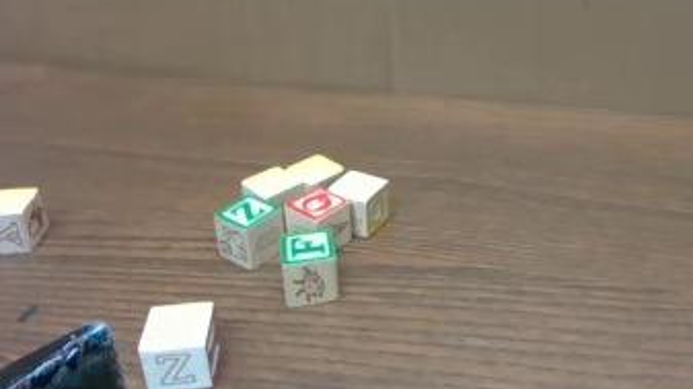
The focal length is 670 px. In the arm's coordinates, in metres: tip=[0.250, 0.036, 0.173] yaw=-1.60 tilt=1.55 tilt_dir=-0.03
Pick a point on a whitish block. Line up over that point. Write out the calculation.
Whitish block: pixel (179, 348)
Going straight down, the gripper lands: below the image
Offset right in the image ~ -0.121 m
Offset up in the image ~ 0.163 m
Image right, in the arm's axes = (cos(yaw), sin(yaw)) = (cos(-1.60), sin(-1.60)) = (-0.029, -1.000)
Image up, in the arm's axes = (-sin(yaw), cos(yaw)) = (1.000, -0.029)
Move = offset right * image right + offset up * image up = -0.121 * (-0.029, -1.000) + 0.163 * (1.000, -0.029) = (0.167, 0.116) m
Target = tip + move = (0.250, 0.036) + (0.167, 0.116) = (0.417, 0.152) m
Length of the move = sqrt(0.167**2 + 0.116**2) = 0.203 m
Lined up before moving (within 0.02 m)? 0.203 >= 0.02, so no
